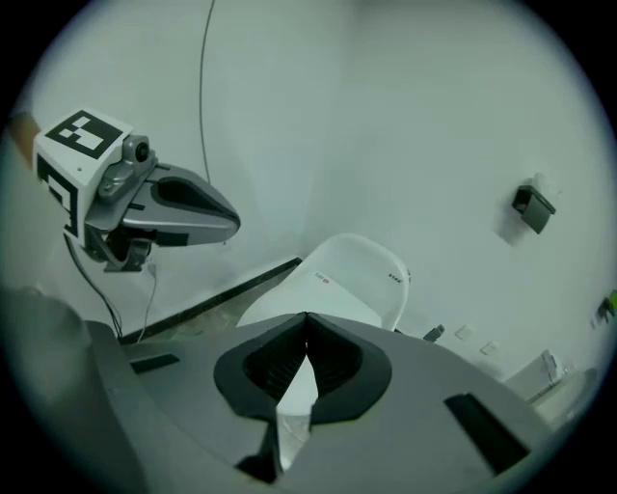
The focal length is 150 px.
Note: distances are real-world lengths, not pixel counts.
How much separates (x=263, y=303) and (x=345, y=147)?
0.881 m

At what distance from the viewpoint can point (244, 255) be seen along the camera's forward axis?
2.594 feet

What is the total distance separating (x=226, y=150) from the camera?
18.06 inches

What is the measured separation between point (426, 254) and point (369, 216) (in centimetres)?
36.6

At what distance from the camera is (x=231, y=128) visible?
1.391 feet

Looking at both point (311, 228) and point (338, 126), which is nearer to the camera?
point (338, 126)

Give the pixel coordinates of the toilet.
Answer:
(336, 280)

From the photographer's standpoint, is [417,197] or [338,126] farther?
[338,126]

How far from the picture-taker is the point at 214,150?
427mm

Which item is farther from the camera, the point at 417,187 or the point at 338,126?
the point at 338,126

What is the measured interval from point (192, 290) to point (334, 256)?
28.59 inches

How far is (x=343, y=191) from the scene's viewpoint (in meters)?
0.832

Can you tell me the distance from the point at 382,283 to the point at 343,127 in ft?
2.763

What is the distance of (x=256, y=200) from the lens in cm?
68.4

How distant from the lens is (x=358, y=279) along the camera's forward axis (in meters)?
0.527

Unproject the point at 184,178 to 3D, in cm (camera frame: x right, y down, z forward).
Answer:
(-12.9, -6.9, 11.7)

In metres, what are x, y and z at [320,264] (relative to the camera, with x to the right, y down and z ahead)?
(0.048, 0.084, 0.586)

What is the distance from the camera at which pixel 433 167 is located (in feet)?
1.640
